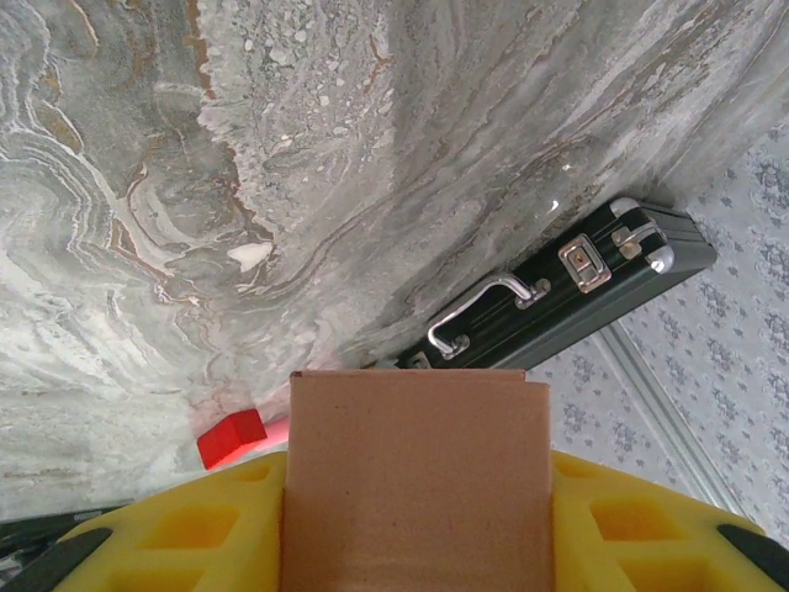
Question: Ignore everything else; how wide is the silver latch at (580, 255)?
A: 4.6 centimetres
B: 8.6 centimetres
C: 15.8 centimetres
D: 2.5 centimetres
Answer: D

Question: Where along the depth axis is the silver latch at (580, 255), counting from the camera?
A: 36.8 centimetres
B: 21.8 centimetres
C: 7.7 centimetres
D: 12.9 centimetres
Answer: A

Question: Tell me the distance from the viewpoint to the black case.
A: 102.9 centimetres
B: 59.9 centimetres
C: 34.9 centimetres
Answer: C

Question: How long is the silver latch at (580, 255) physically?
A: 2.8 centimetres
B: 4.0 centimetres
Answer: B

